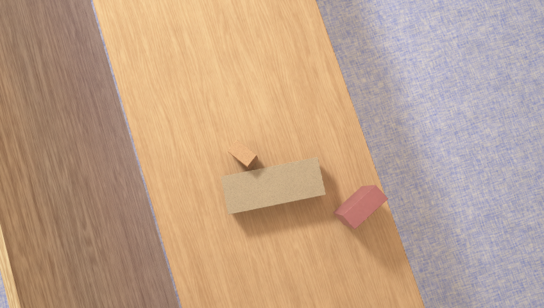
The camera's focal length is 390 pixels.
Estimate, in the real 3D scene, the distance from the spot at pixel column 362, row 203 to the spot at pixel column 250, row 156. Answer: 255 mm
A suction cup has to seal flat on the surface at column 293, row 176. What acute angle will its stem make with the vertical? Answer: 0 degrees
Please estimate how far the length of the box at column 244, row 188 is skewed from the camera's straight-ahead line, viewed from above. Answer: 80 degrees
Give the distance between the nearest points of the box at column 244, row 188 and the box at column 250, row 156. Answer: 7 mm
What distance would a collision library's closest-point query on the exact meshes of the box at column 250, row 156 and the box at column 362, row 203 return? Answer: 219 mm
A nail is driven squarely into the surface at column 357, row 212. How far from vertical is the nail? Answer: 0 degrees
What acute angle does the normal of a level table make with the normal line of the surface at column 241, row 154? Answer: 0 degrees
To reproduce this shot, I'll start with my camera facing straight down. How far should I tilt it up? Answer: 6 degrees
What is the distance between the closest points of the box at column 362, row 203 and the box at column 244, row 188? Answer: 48 mm
